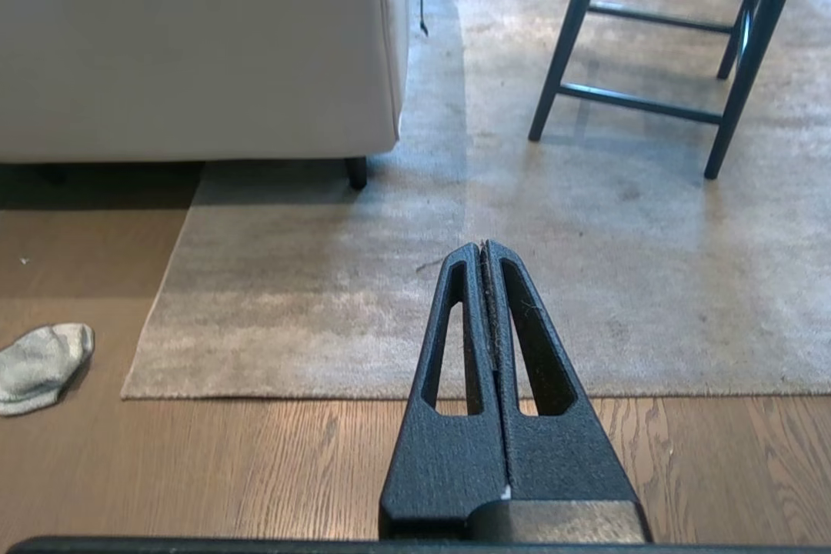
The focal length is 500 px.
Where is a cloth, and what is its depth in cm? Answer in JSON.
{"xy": [38, 368], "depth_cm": 75.8}
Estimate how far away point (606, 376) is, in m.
0.78
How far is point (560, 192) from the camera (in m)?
1.00
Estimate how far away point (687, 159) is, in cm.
104.5
